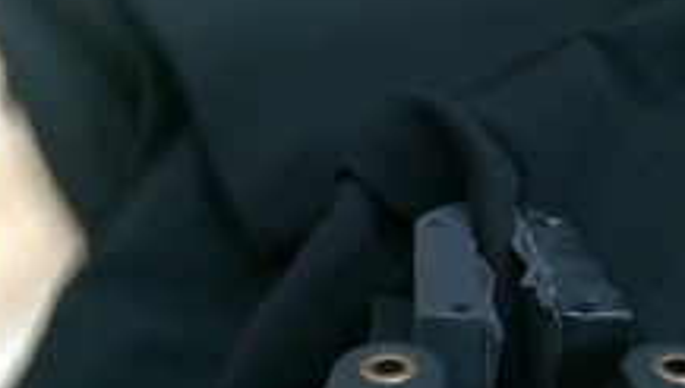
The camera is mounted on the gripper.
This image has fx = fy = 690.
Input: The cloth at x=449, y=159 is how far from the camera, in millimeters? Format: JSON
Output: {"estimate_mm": 144}
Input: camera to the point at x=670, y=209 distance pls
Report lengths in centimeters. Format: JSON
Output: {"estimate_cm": 17.3}
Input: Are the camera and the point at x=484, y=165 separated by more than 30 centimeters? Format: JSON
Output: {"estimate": false}
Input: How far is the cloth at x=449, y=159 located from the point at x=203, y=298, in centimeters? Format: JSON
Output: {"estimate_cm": 7.1}
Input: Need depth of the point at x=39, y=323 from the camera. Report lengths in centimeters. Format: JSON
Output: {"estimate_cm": 15.9}
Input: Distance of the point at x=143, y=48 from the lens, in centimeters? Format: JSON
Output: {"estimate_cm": 20.3}
